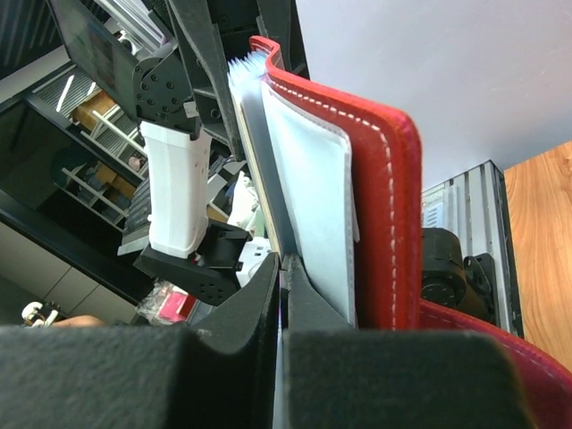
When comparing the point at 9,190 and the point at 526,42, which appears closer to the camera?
the point at 526,42

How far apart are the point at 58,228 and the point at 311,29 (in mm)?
3972

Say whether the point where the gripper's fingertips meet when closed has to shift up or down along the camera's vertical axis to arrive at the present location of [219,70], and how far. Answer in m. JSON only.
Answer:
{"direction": "up", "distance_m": 0.087}

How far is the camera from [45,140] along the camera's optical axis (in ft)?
13.41

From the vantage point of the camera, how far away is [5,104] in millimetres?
3732

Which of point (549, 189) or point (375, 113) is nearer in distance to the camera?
point (375, 113)

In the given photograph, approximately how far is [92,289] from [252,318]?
168.62 inches

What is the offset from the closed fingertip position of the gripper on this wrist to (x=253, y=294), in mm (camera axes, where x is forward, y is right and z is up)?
(-48, -8, -2)

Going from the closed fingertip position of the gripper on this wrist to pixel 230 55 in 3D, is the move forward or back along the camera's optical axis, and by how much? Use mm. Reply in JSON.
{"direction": "forward", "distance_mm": 64}

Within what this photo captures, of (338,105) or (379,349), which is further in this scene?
(338,105)

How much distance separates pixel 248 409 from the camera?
0.205 ft

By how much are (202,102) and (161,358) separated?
21.4 cm

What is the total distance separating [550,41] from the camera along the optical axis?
1.644 feet

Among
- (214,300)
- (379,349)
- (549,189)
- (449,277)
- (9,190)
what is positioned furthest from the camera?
(9,190)

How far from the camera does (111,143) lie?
4122mm

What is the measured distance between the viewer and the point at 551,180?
1.721 feet

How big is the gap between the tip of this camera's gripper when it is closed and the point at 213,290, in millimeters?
341

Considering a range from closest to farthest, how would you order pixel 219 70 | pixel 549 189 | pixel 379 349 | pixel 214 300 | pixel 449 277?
pixel 379 349, pixel 219 70, pixel 449 277, pixel 214 300, pixel 549 189

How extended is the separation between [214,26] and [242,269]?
31.9 centimetres

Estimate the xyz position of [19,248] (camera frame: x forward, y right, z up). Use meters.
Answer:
(3.638, -2.478, -0.312)

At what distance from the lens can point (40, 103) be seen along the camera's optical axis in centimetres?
395.6

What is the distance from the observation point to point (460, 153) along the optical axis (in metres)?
0.66

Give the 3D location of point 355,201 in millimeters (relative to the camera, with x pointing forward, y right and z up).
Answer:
(80, 15, 3)

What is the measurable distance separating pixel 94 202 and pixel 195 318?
75.09 inches

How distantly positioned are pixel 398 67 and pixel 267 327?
0.60 m

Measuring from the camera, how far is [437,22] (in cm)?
53.3

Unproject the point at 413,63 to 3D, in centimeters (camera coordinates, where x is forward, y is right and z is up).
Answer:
(58.1, 19.7, 23.3)
